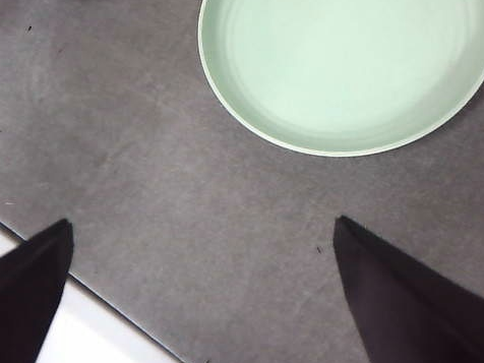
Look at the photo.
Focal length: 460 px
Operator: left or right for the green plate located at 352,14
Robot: Easy: right.
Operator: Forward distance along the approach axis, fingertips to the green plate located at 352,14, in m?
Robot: Around 0.244 m to go.
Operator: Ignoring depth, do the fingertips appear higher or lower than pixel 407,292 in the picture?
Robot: In the picture, the fingertips appear higher than pixel 407,292.
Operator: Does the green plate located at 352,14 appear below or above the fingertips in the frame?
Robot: The green plate located at 352,14 appears above the fingertips in the frame.
